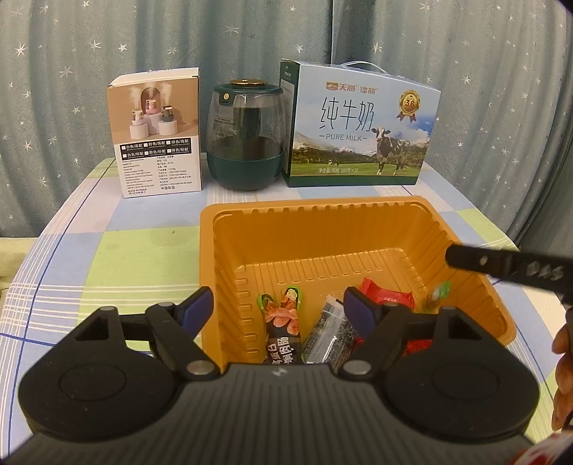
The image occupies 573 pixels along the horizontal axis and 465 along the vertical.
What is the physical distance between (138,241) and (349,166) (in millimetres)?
347

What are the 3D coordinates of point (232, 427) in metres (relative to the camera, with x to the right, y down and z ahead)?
(-0.009, 0.039, 0.041)

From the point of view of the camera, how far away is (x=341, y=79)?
1.125 ft

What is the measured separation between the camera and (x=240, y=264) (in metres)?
0.284

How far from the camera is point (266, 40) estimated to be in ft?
1.471

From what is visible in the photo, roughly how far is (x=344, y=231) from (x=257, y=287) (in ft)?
0.375

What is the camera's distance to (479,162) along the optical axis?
0.820 metres

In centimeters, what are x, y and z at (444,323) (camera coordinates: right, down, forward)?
(5.6, 3.3, 7.4)

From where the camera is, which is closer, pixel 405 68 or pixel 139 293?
pixel 139 293

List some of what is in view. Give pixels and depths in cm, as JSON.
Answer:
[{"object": "tray", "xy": [357, 214], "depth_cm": 28.7}, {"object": "sausage", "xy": [283, 322], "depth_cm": 20.5}]

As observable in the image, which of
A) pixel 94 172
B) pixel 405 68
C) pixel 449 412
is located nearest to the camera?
pixel 449 412

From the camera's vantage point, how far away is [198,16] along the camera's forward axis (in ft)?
1.330

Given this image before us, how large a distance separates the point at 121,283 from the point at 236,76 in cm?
51.2

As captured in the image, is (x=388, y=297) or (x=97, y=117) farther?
(x=97, y=117)

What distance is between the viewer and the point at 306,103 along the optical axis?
357mm

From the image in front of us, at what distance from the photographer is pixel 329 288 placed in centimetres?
27.3

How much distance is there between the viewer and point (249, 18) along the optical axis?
45.6cm

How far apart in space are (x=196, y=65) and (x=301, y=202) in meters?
0.434
